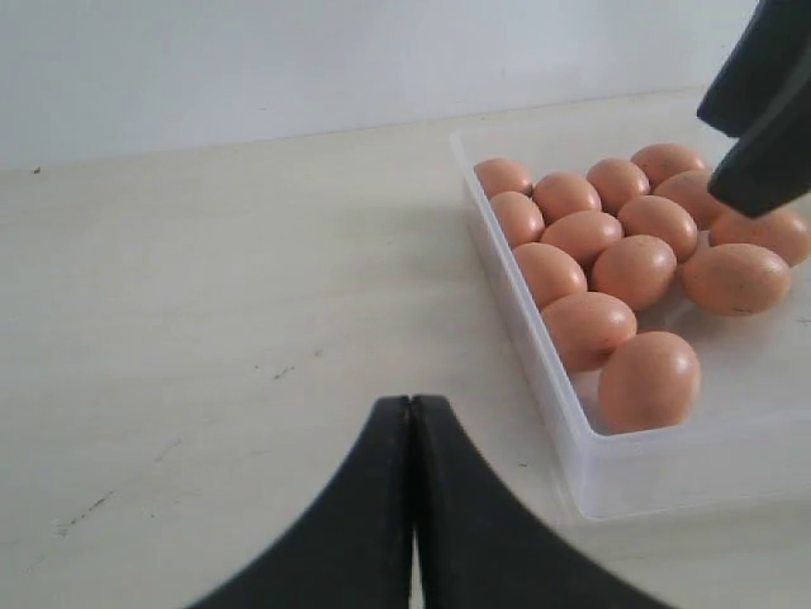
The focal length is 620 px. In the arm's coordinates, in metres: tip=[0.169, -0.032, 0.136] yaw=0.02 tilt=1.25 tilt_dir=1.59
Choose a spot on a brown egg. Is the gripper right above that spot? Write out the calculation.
Brown egg: pixel (649, 387)
Spot straight below the gripper: below the picture
Gap right in the picture: about 0.109 m
Gap up in the picture: about 0.119 m
Picture right, in the arm's axes = (cos(yaw), sin(yaw)) = (cos(0.02), sin(0.02)) = (1.000, 0.020)
Picture up, in the arm's axes = (-sin(yaw), cos(yaw)) = (-0.020, 1.000)
Move = gap right * picture right + gap up * picture up = 0.109 * (1.000, 0.020) + 0.119 * (-0.020, 1.000) = (0.107, 0.121) m
New position = tip + move = (0.169, -0.032) + (0.107, 0.121) = (0.276, 0.089) m
Length of the move = sqrt(0.107^2 + 0.121^2) = 0.162 m
Lined up (within 0.02 m)? 0.162 >= 0.02, so no
